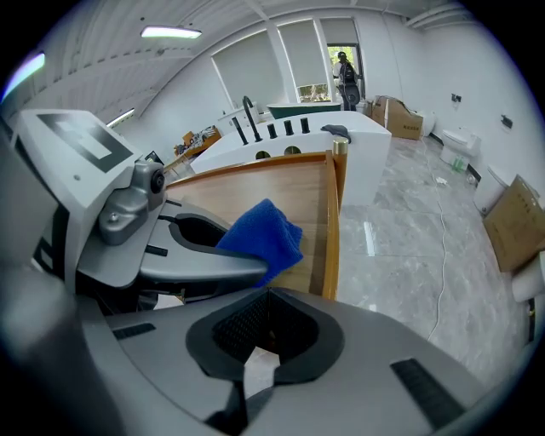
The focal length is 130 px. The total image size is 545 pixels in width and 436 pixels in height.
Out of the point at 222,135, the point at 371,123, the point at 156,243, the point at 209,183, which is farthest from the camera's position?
the point at 222,135

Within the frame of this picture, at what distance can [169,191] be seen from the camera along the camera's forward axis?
16.69 inches

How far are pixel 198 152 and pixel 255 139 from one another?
13.270 ft

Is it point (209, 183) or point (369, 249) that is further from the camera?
point (369, 249)

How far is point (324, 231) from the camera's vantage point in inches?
5.75

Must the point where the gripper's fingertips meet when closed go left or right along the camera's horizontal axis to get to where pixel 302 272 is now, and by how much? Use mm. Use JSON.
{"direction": "right", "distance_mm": 42}

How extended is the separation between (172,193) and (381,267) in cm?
110.7

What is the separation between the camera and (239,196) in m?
0.242

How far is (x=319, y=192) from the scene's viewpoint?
183mm

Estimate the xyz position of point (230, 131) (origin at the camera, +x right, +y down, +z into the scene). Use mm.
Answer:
(-1037, -2543, 2979)

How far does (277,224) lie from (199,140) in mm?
4466

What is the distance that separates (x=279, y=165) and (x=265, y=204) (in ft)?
0.610

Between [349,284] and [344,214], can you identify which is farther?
[344,214]

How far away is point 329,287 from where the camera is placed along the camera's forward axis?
0.099 metres

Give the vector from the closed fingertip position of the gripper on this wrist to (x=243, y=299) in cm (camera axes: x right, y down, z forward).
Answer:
(-1.1, -0.1, -2.3)

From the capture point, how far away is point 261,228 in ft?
0.347

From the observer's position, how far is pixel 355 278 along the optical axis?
64.1 centimetres

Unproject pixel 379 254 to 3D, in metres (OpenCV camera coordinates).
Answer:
(0.704, 0.182, 0.667)

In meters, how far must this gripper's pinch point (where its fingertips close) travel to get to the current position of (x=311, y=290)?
0.050

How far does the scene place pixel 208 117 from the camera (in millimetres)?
2979

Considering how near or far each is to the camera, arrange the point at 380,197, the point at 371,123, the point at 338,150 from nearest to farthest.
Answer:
the point at 338,150, the point at 371,123, the point at 380,197

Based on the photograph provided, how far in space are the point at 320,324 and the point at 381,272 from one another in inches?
34.71

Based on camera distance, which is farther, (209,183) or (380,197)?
(380,197)

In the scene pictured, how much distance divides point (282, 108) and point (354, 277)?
240.7 centimetres

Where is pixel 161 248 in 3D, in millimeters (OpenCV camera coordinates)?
(-63, 13, 63)

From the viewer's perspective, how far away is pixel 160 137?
345.4 centimetres

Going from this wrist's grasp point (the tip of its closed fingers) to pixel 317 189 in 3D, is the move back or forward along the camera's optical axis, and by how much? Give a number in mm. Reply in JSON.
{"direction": "forward", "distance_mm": 81}
